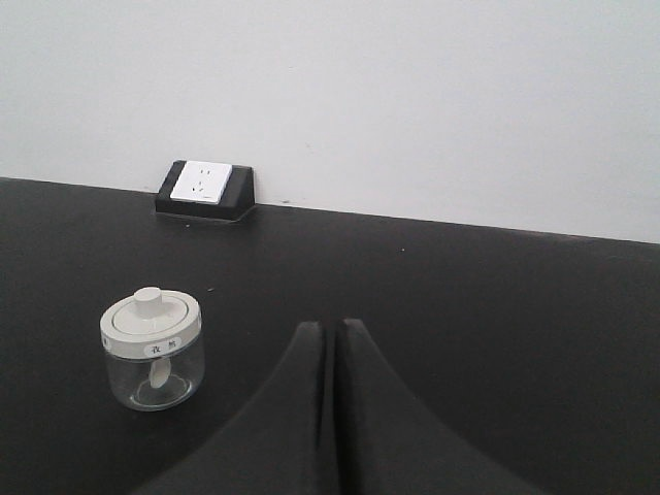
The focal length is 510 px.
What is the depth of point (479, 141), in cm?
79.4
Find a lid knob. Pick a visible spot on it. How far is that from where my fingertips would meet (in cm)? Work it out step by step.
Where the fingertips would meet: at (331, 356), depth ≈ 12.0 cm
Lid knob: at (150, 296), depth ≈ 42.5 cm
Ahead = object depth - fingertip depth = 42.5 - 12.0 = 30.5 cm
Right of the fingertips ≈ -15.0 cm
Down from the fingertips ≈ 2.6 cm
Distance = √(ahead² + right² + down²) = √(30.5² + (-15.0)² + 2.6²) = 34.1 cm
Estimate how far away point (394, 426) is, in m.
0.076
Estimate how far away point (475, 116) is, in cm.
78.0
